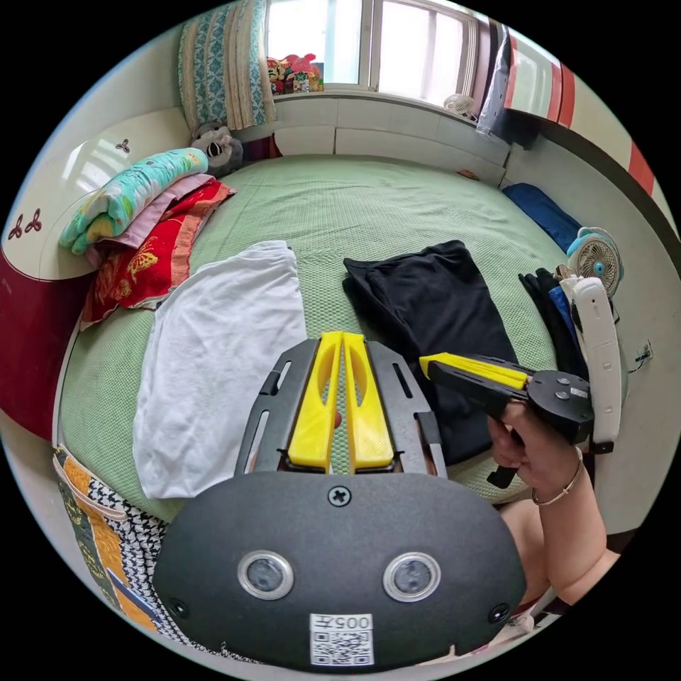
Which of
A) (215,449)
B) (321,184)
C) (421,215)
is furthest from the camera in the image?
(321,184)

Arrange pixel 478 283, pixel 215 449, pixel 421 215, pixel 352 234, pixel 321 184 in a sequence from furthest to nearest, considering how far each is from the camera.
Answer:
pixel 321 184 → pixel 421 215 → pixel 352 234 → pixel 478 283 → pixel 215 449

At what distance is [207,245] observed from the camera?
1.503 ft

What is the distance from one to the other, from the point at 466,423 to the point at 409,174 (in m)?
1.19

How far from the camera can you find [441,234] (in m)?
0.49

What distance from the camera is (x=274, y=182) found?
684 mm

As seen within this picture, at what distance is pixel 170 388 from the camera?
0.22 metres

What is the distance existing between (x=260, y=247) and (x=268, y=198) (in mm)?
473

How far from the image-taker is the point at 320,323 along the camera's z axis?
12.96 inches

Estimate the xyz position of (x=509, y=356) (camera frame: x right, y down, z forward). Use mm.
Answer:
(321, 25, 304)

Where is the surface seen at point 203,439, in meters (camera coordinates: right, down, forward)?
(-0.190, 0.130, 0.211)

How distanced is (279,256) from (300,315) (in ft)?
0.39

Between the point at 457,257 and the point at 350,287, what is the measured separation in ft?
0.86

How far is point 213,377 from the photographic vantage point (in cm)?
24.3

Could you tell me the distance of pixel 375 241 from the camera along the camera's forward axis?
44.4 centimetres

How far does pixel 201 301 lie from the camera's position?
0.920 feet

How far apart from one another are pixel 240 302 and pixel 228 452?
224mm

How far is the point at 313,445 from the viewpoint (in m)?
0.07

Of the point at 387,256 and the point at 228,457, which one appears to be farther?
the point at 387,256

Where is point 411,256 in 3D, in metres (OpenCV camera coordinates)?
(0.147, -0.188, 0.391)

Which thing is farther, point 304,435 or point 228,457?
point 228,457

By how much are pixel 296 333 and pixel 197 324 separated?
167 millimetres

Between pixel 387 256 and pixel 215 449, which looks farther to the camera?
pixel 387 256
